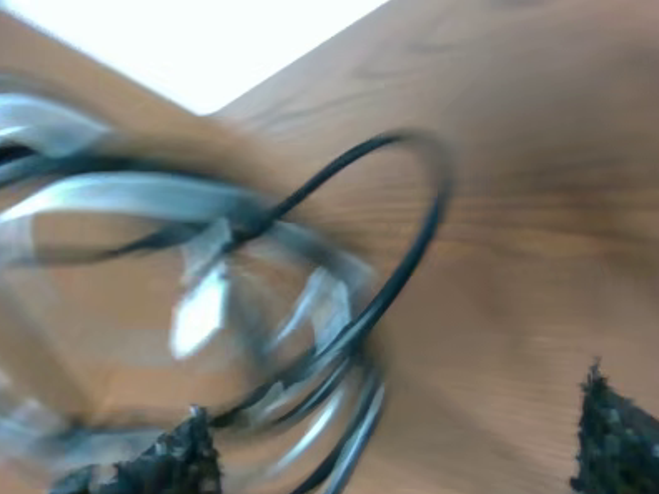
In this image, the depth of the point at (629, 366) is roughly 10 inches.
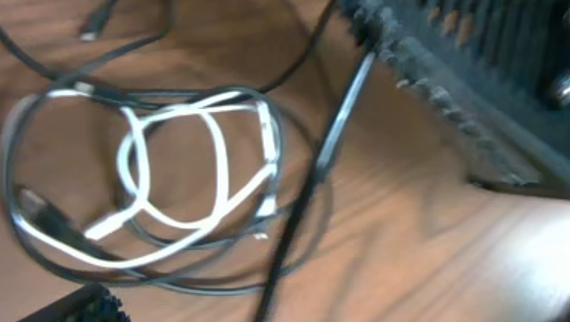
In this image, the depth of the point at (302, 253) is roughly 15 inches.
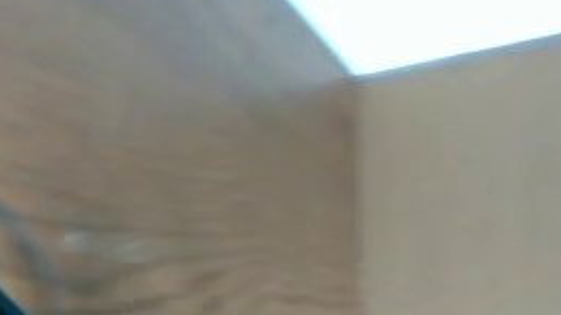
In this image, the depth of the point at (322, 141) is roughly 31 inches.
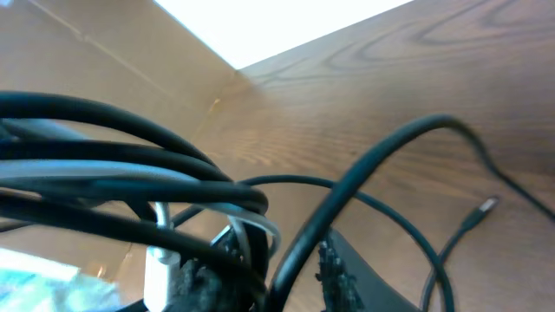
In this image, the depth of the point at (484, 232) is roughly 9 inches.
